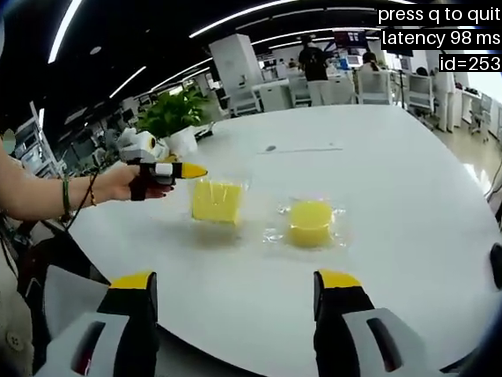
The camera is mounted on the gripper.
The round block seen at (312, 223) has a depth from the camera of 27 cm.
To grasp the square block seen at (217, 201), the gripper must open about 9 cm.
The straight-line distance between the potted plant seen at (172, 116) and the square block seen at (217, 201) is 53 cm.
